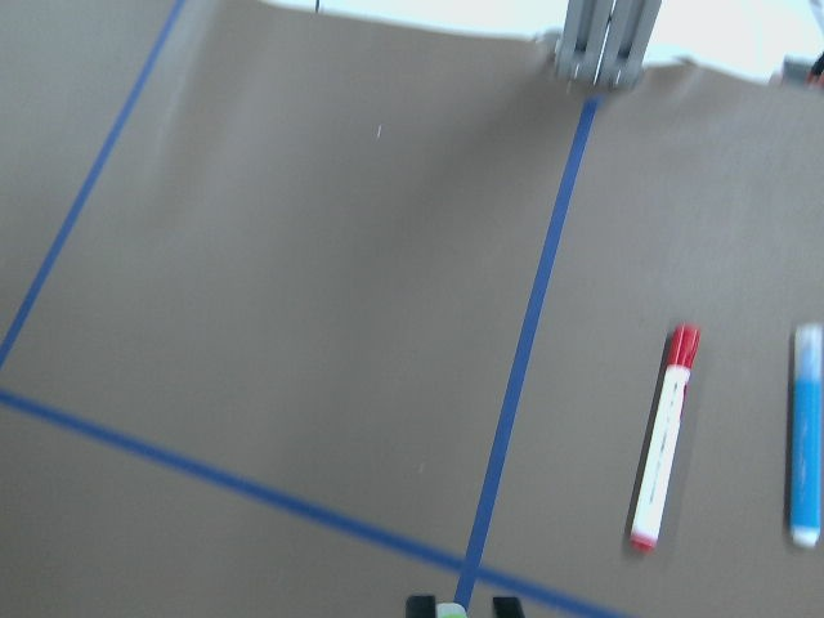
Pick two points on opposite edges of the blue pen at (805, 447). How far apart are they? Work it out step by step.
Actual size ≈ 15.7 cm
Endpoints: (805, 546), (806, 325)
Size in the image = √((806 − 805)² + (546 − 325)²) = 221 px
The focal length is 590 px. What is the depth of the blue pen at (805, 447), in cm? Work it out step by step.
Distance = focal length × actual size ÷ size in the image = 590 × 15.7 ÷ 221 = 41.9 cm
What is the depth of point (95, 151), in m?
0.581
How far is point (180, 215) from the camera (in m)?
0.535
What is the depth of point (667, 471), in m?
0.397
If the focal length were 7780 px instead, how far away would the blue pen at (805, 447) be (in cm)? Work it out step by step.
Distance = focal length × actual size ÷ size in the image = 7780 × 15.7 ÷ 221 = 552.7 cm
